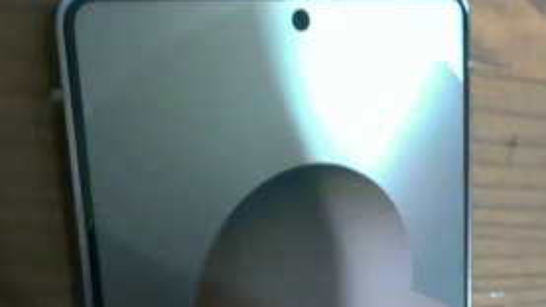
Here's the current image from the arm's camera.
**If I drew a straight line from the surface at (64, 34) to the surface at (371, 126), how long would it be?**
5.4 centimeters

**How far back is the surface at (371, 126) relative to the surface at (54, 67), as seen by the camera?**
2.3 centimeters

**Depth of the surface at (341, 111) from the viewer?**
11.1 centimeters

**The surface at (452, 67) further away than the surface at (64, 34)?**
yep

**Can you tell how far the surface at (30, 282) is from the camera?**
9.1 centimeters

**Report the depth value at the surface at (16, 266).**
9.0 centimeters

